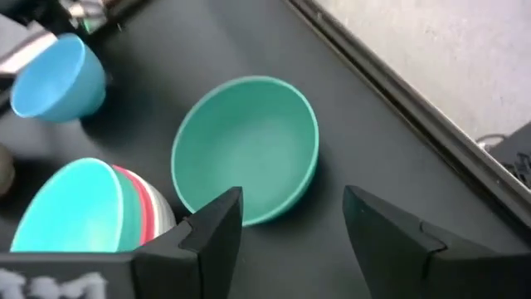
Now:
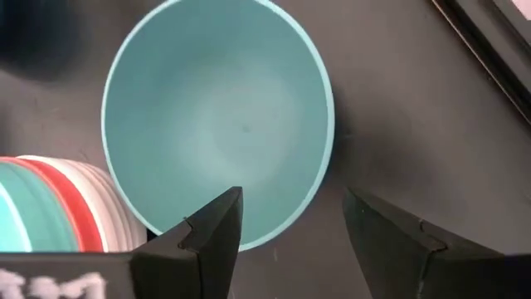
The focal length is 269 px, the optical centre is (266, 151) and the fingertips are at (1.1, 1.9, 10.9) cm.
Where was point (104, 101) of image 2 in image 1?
[174, 150]
